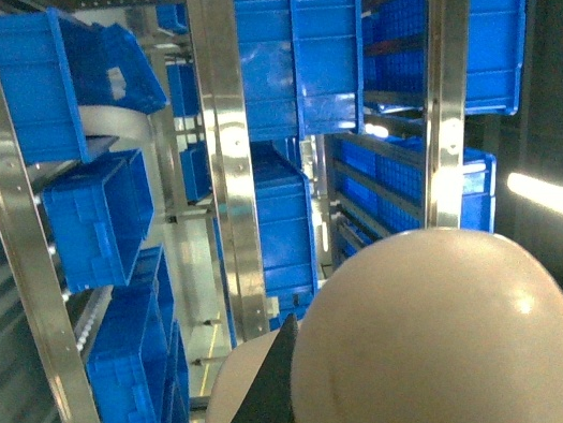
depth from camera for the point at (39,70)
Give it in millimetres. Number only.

1052

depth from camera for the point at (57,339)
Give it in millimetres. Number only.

1231

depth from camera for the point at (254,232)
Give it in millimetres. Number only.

1112

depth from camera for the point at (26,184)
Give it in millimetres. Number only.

1085

